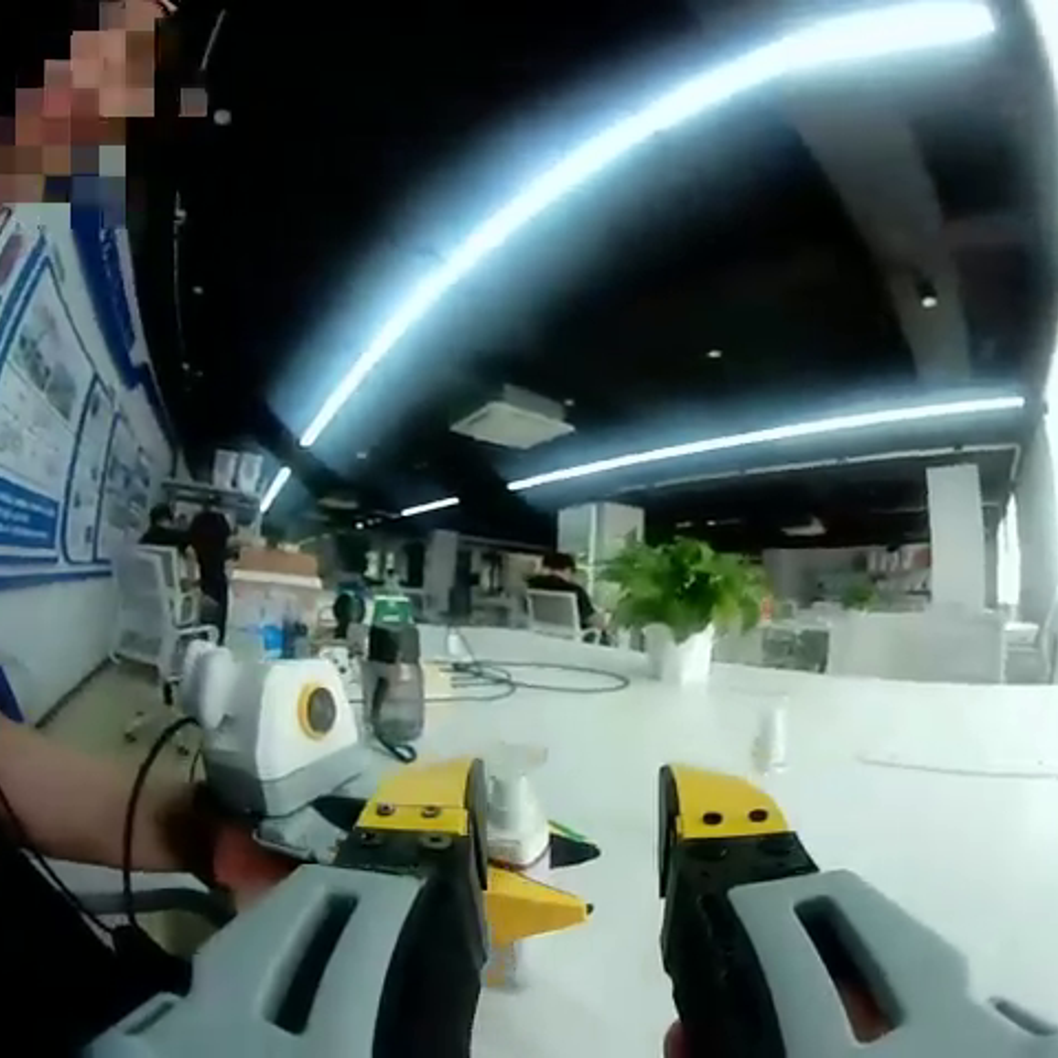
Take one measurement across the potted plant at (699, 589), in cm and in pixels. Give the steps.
Real size ~ 25.4 cm
Endpoints: (642, 630), (741, 559)
Size in the image = sqrt((741 - 642)**2 + (630 - 559)**2) = 122 px
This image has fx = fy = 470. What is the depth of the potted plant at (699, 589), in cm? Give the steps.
Distance from the camera = focal length * real size / size in the image = 470 * 25.4 / 122 = 97.9 cm
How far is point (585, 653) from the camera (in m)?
1.38
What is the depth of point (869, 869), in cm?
22.0
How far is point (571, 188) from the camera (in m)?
1.84
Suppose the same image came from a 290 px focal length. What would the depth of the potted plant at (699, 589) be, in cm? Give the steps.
Distance from the camera = focal length * real size / size in the image = 290 * 25.4 / 122 = 60.4 cm
